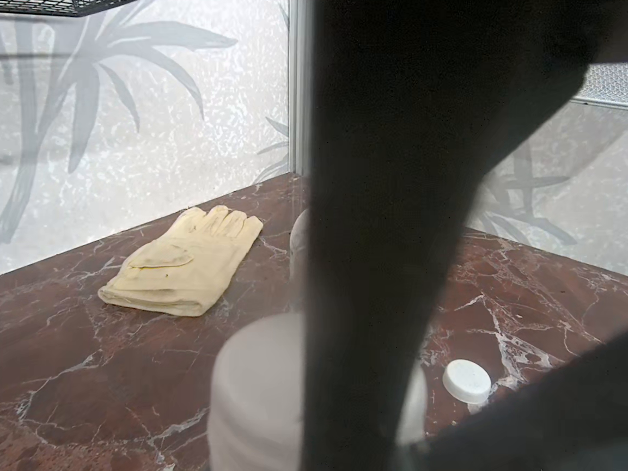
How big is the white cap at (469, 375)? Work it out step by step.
True size ~ 3.9 cm
Opposite edges: (458, 399), (476, 363)
Size in the image = sqrt((476 - 458)**2 + (399 - 363)**2) = 40 px
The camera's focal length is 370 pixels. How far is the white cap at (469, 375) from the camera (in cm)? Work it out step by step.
Distance = focal length * true size / size in the image = 370 * 3.9 / 40 = 36.1 cm
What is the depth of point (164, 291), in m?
0.429
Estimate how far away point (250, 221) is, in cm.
58.5
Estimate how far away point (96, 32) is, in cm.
49.7
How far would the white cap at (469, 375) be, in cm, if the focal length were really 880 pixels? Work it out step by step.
Distance = focal length * true size / size in the image = 880 * 3.9 / 40 = 85.8 cm
